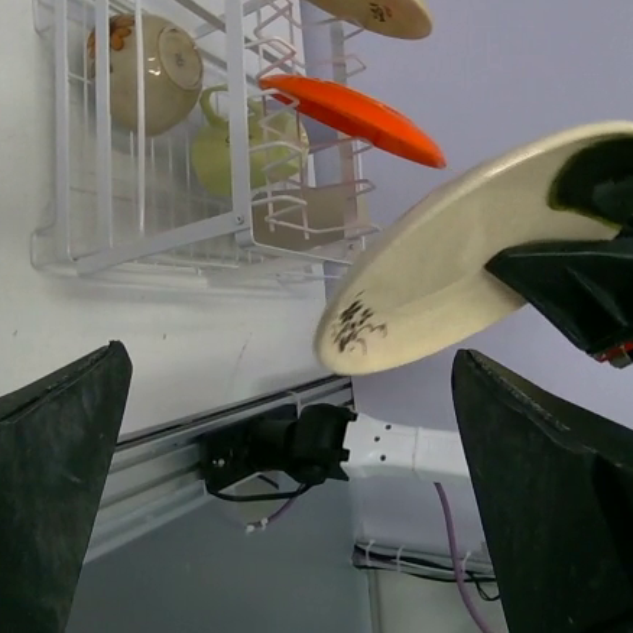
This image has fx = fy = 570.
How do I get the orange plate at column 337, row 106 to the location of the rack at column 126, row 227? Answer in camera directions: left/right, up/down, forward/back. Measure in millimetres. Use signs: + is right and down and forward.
-212, 56, 220
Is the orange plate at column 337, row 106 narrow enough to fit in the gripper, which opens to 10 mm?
No.
